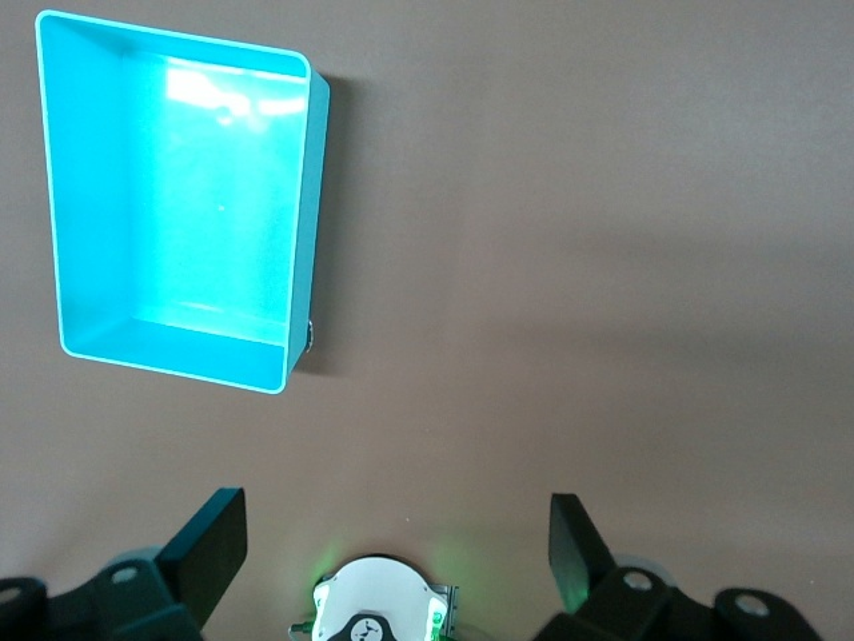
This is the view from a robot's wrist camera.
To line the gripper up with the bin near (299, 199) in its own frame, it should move 4.5 in to the left and 6.0 in up.
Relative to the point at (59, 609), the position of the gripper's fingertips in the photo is higher.
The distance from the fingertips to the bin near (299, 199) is 15.3 in.
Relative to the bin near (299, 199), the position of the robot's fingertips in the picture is lower.
